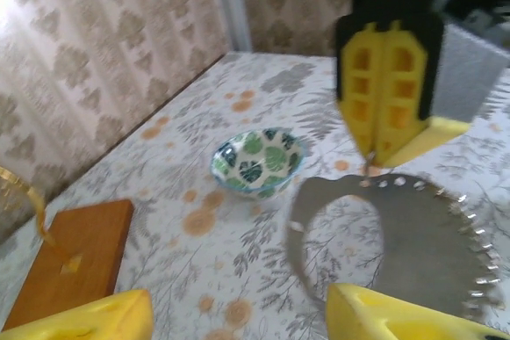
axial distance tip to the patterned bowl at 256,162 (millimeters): 393
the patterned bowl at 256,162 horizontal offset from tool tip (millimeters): right by 33
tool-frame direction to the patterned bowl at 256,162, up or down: down
